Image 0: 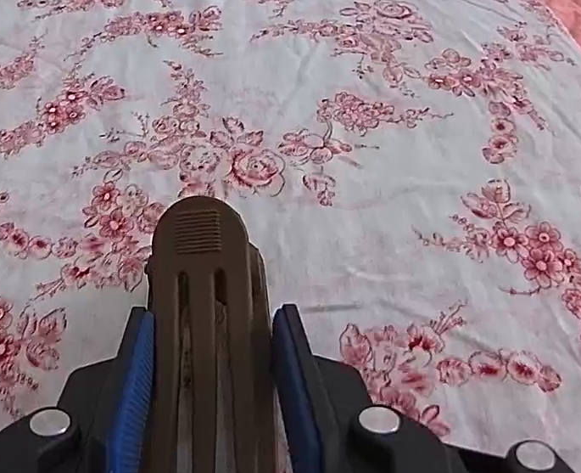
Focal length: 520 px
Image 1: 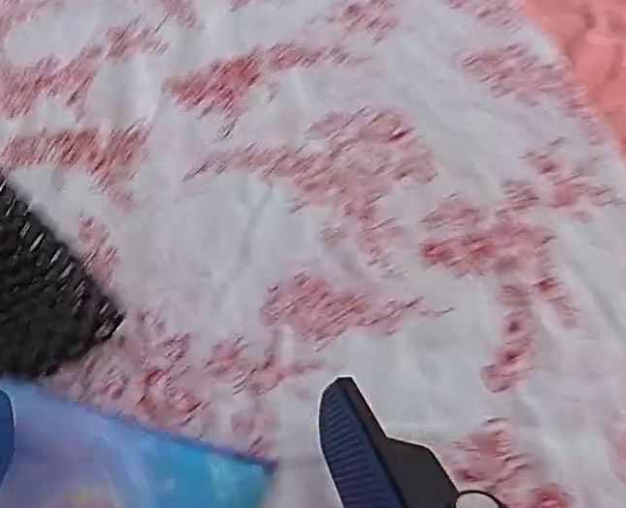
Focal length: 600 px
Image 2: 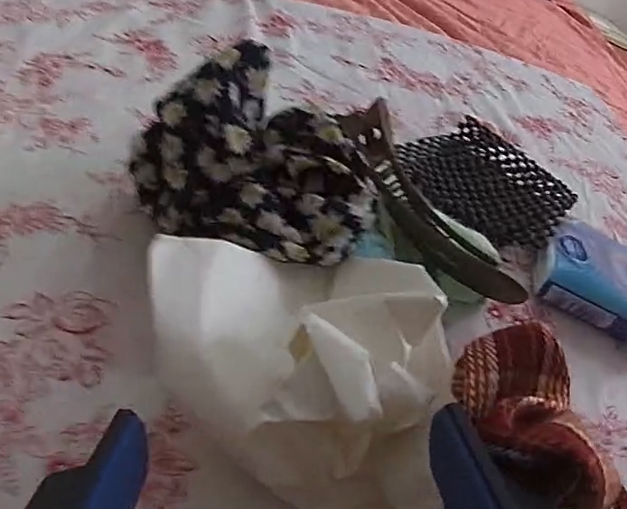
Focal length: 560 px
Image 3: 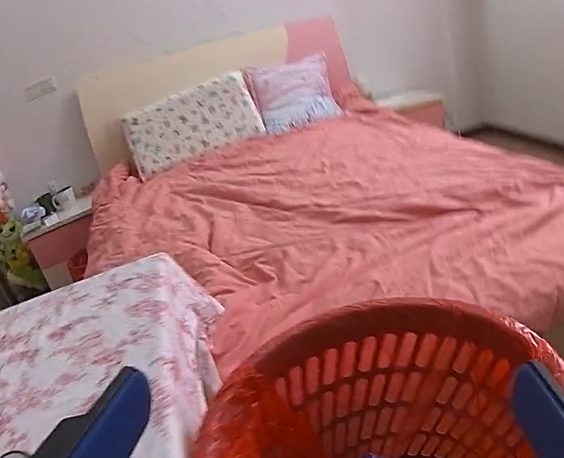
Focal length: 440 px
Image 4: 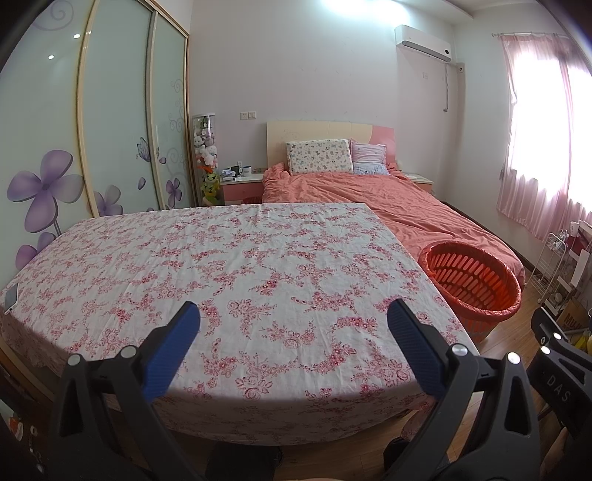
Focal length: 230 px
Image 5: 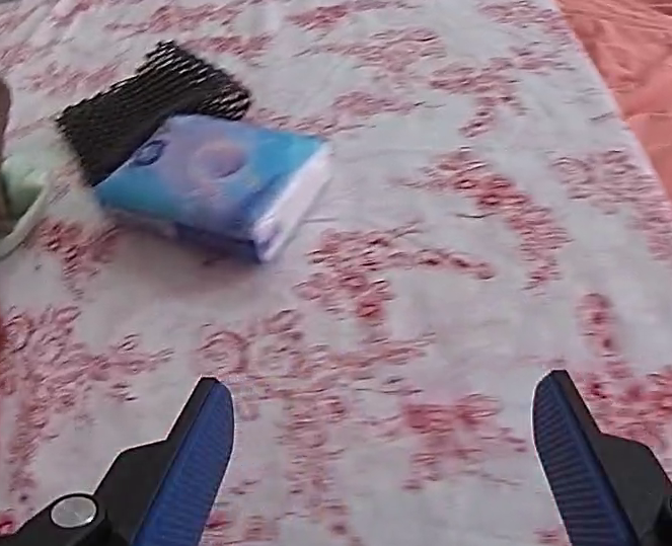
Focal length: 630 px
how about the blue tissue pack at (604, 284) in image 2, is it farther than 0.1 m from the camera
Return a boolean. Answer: True
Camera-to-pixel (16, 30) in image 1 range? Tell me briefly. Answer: 0.248 m.
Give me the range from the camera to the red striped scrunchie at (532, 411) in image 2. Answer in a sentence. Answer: The depth is 0.111 m.
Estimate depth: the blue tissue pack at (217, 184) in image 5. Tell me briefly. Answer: Roughly 0.208 m from the viewpoint.
